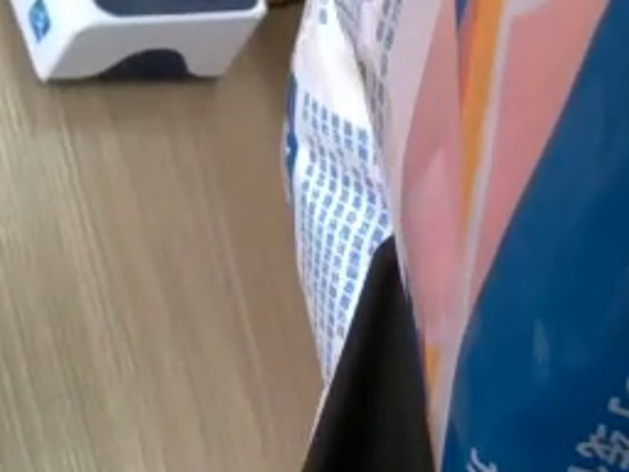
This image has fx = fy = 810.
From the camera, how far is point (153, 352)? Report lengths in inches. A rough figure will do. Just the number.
16
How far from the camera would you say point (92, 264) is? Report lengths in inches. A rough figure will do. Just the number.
16
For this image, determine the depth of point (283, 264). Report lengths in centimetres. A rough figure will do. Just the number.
49
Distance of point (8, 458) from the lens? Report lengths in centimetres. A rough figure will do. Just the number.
36
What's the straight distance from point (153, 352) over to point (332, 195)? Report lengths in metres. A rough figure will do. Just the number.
0.30
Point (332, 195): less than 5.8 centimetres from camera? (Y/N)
N
